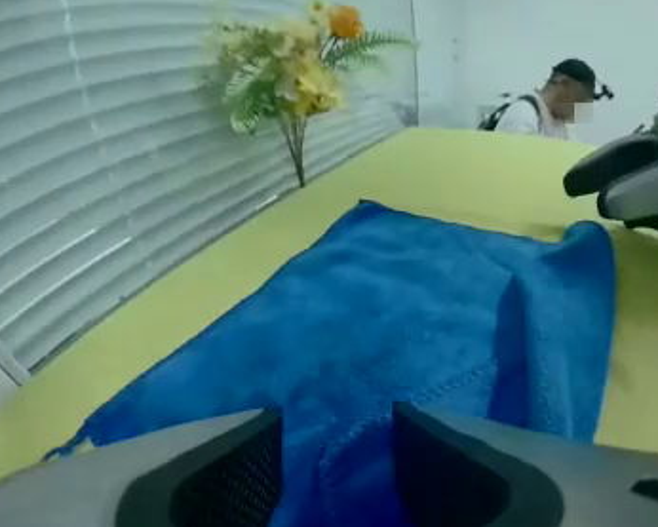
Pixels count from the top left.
Tell me the distance from the camera to the spot at pixel x=335, y=175. (in inches) 16.1 in
What's the distance from my viewpoint to the blue cloth near x=415, y=292 (inches)? 7.2 in
How far away does the spot at pixel x=455, y=10 sit from the point where this was shot (inches)? 53.6 in
So how far away from us is the spot at pixel x=322, y=50 in this picture (inches)? 10.7 in
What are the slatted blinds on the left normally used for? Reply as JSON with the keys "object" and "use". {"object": "blinds", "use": "blocking or controlling light and giving privacy"}
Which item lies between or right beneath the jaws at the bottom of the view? The blue cloth
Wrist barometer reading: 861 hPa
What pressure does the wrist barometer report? 861 hPa
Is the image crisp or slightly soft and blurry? Slightly soft and blurry
